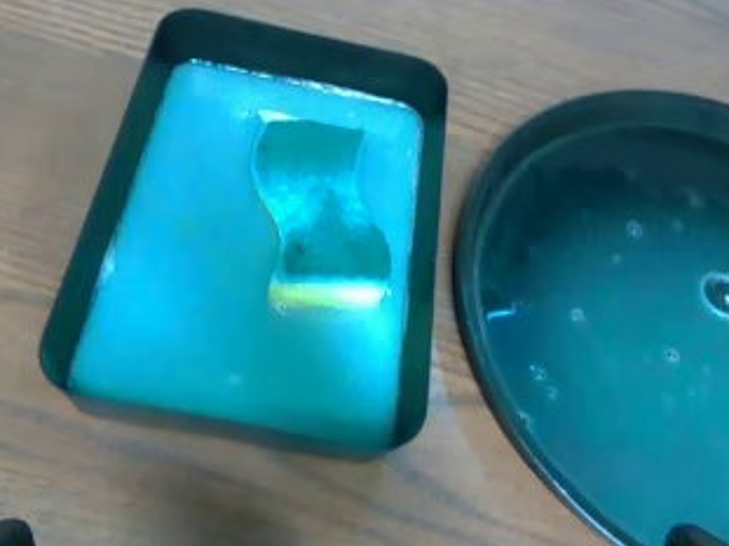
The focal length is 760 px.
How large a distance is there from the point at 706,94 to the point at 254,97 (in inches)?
14.03

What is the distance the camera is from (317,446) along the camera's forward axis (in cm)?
38.6

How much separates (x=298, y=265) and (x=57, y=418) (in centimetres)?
14.6

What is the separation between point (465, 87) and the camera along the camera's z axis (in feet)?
1.820

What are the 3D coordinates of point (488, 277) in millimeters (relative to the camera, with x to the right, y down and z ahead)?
(75, 3, 467)

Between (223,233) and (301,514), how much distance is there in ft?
0.544

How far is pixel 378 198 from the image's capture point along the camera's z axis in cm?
47.7

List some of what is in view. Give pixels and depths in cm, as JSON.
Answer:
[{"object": "tray", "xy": [479, 223], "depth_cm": 48.4}]

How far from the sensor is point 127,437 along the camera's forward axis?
1.232 feet

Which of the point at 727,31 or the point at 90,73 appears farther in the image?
the point at 727,31

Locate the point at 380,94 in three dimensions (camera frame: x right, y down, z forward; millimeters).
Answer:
(11, -120, 518)

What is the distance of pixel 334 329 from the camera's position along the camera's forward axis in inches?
16.66

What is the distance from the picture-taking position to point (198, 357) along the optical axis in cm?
39.9

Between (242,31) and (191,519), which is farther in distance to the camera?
(242,31)

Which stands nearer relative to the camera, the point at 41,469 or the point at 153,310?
the point at 41,469

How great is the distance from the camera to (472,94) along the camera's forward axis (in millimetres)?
552

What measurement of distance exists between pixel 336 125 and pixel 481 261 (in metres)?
0.131

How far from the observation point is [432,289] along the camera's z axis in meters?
0.434
